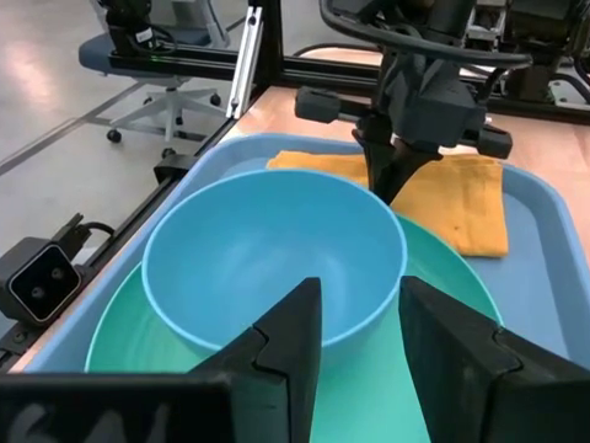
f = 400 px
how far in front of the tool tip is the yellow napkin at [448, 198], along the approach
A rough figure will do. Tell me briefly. Around 27 cm to go.
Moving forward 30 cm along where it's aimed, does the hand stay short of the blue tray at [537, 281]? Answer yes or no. No.
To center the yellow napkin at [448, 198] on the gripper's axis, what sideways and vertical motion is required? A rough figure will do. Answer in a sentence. Move 11 cm to the right and 5 cm down.
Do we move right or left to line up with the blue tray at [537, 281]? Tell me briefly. Hmm, right.
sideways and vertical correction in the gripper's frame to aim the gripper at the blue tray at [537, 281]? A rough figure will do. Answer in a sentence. Aligning the claw with the blue tray at [537, 281] in the gripper's frame takes 16 cm to the right and 10 cm down.
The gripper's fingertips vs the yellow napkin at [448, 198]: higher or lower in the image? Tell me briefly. In the image, the gripper's fingertips appear lower than the yellow napkin at [448, 198].
